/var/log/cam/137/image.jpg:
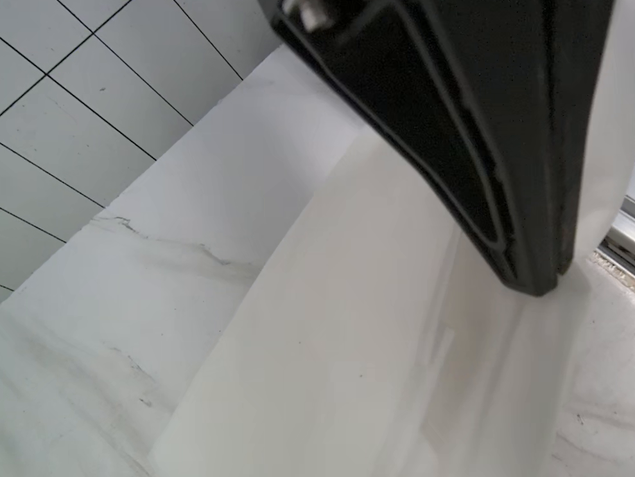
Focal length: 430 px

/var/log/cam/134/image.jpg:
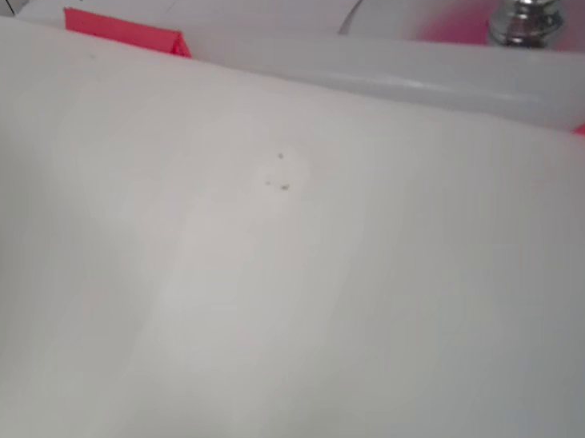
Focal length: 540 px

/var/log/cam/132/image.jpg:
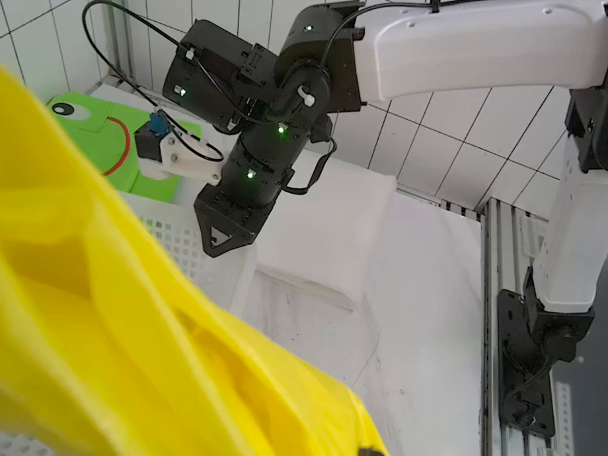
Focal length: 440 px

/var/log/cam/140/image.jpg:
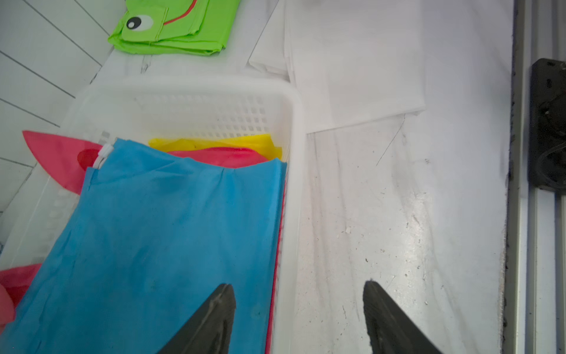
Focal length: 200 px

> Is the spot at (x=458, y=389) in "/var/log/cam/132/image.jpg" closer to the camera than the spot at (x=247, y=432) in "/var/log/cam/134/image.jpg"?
no
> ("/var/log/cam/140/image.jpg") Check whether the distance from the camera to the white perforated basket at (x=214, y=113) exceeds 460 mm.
no
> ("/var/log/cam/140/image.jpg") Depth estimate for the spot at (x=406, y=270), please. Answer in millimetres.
240 mm
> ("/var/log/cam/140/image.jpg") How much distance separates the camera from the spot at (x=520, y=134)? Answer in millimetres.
275 mm
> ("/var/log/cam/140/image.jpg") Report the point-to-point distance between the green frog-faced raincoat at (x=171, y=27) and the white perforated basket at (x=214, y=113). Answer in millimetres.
239 mm
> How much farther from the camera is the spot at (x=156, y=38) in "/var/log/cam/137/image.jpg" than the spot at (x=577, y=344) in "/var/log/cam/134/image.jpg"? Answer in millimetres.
439 mm
